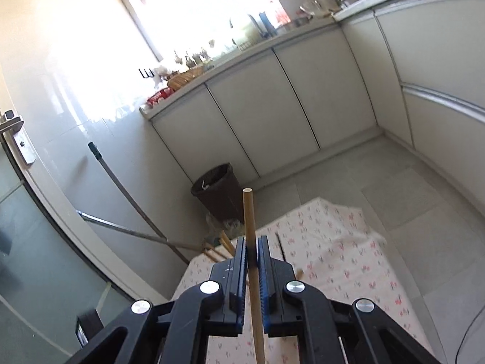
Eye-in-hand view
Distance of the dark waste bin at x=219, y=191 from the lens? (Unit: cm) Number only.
107.6

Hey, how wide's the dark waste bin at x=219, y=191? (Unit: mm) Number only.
214

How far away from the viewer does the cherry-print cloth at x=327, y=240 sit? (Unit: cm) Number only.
50.1

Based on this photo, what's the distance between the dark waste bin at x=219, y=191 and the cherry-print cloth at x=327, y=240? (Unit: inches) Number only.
26.7

